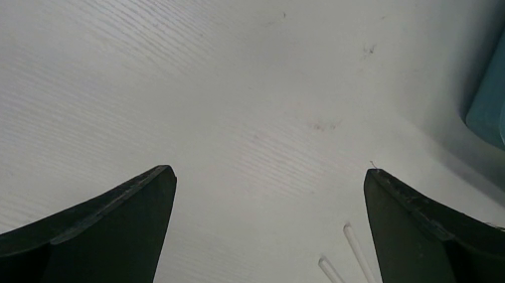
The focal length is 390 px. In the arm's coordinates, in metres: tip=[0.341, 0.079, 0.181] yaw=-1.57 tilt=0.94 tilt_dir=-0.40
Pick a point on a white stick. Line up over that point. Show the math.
White stick: at (324, 263)
Spot straight below the gripper: (176, 144)
Error right in the image ≈ 0.136 m
Error up in the image ≈ -0.117 m
Image right, in the arm's axes = (cos(yaw), sin(yaw)) = (cos(-1.57), sin(-1.57)) = (0.001, -1.000)
Image up, in the arm's axes = (-sin(yaw), cos(yaw)) = (1.000, 0.001)
Move = error right × image right + error up × image up = 0.136 × (0.001, -1.000) + (-0.117) × (1.000, 0.001) = (-0.117, -0.136) m
Target = tip + move = (0.341, 0.079) + (-0.117, -0.136) = (0.224, -0.057) m
Distance to move = √((-0.117)² + (-0.136)²) = 0.179 m
Lined up before the move (within 0.02 m)? 0.179 ≥ 0.02, so no
